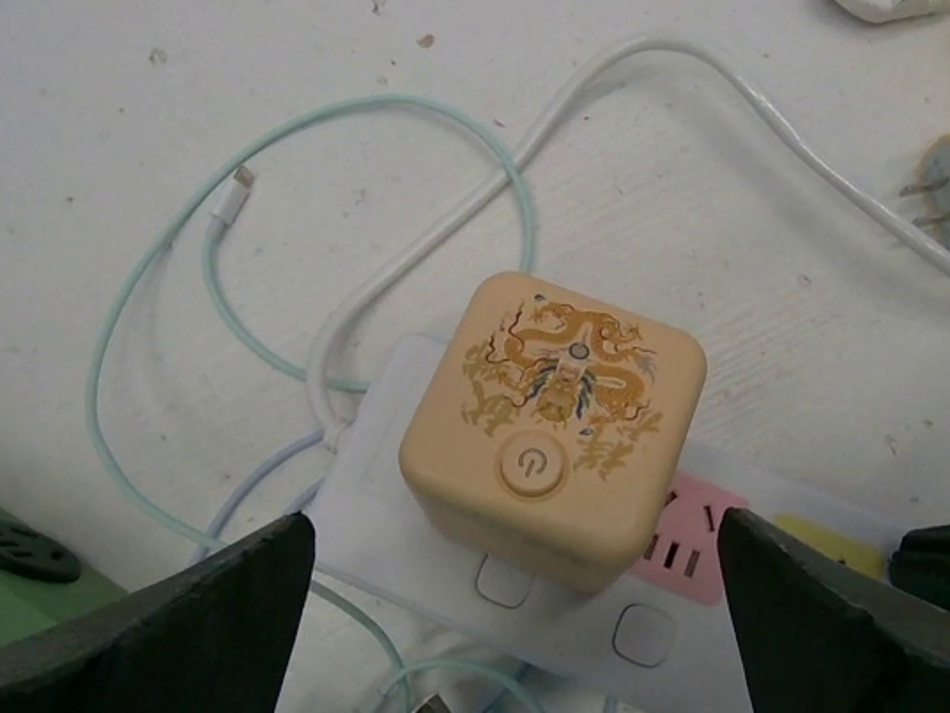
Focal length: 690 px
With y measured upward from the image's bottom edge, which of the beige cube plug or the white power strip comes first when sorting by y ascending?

the white power strip

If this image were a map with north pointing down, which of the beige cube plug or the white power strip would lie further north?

the white power strip

